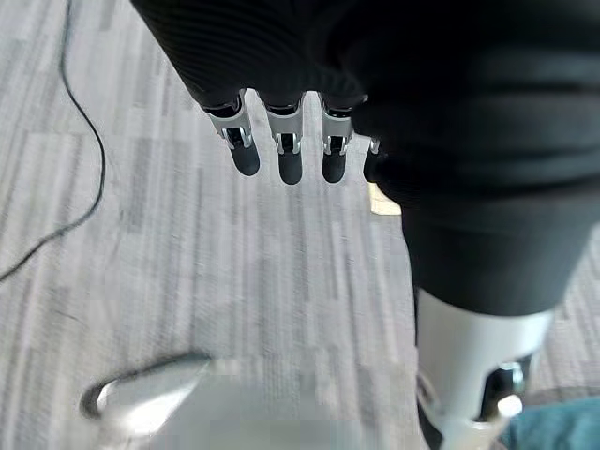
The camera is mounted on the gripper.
### Compare the depth of pixel x=404, y=181 and pixel x=242, y=127; which is closer to the camera?
Options: pixel x=242, y=127 | pixel x=404, y=181
pixel x=404, y=181

### the depth at pixel x=512, y=413?
Options: 3.3 centimeters | 7.1 centimeters | 15.4 centimeters
7.1 centimeters

### Based on this photo, what's the distance between pixel x=313, y=338 and pixel x=432, y=403?
Options: 49.5 centimeters | 111.9 centimeters | 74.4 centimeters
49.5 centimeters

### i need the depth for pixel x=313, y=338
Options: 79.7 centimeters | 38.4 centimeters | 55.3 centimeters | 114.9 centimeters
55.3 centimeters

### Estimate the camera's range to pixel x=432, y=403.
Options: 11.5 centimeters | 7.9 centimeters
7.9 centimeters

### From pixel x=472, y=219, how far is pixel x=439, y=284?
1.9 centimeters

### From this vantage point, how far off is pixel x=439, y=284?
Options: 14.5 centimeters | 7.1 centimeters
7.1 centimeters

### Distance of pixel x=472, y=219 from the lens?
Options: 13.2 centimeters | 8.9 centimeters | 19.5 centimeters | 6.0 centimeters
6.0 centimeters

